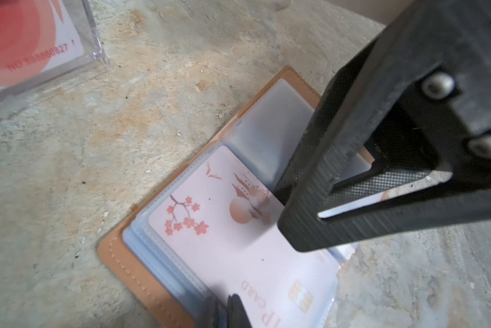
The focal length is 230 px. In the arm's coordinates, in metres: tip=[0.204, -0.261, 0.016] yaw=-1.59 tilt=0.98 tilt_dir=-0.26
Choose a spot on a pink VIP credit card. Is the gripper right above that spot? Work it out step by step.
Pink VIP credit card: at (216, 218)
Going straight down, the gripper lands at: (214, 302)
Gap right in the picture: about -0.003 m
Gap up in the picture: about 0.034 m
Picture right, in the arm's axes = (cos(yaw), sin(yaw)) = (cos(-1.59), sin(-1.59)) = (-0.019, -1.000)
Picture up, in the arm's axes = (-sin(yaw), cos(yaw)) = (1.000, -0.019)
Move = gap right * picture right + gap up * picture up = -0.003 * (-0.019, -1.000) + 0.034 * (1.000, -0.019) = (0.034, 0.002) m
Target = tip + move = (0.204, -0.261) + (0.034, 0.002) = (0.238, -0.259) m
Distance to move = sqrt(0.034^2 + 0.002^2) = 0.034 m
Lined up (within 0.02 m)? 0.034 >= 0.02, so no
